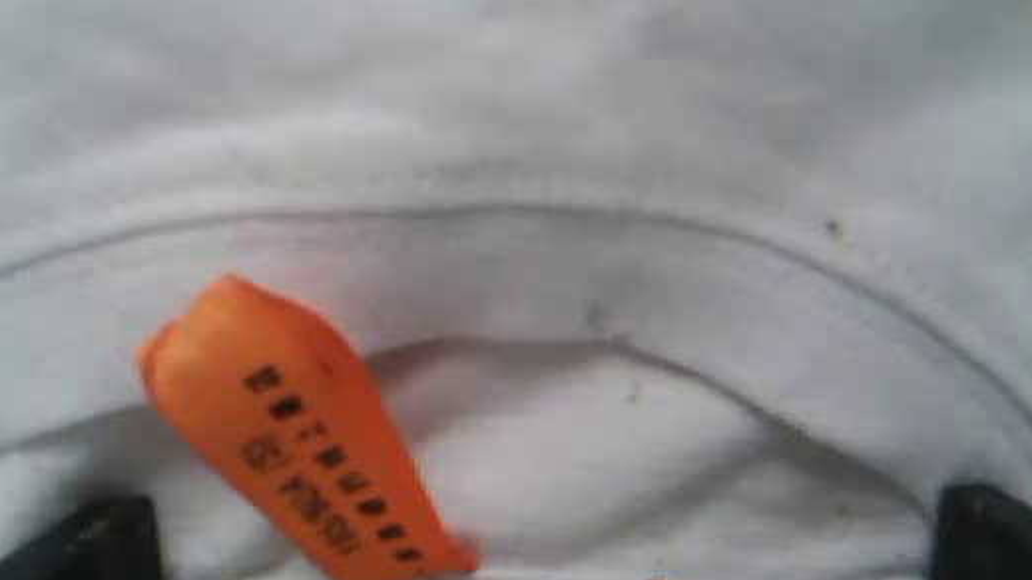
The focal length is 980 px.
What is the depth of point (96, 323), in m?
0.101
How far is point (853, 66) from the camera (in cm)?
9.7
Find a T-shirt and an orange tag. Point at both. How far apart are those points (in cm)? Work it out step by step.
T-shirt: at (728, 206), depth ≈ 10.2 cm
Orange tag: at (351, 511), depth ≈ 10.9 cm
Difference in the image plane ≈ 5.2 cm
Depth difference = 10.9 - 10.2 = 0.7 cm
Distance = √(difference in the image plane² + depth difference²) = √(5.2² + 0.7²) = 5.2 cm
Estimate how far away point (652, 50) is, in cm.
9.6
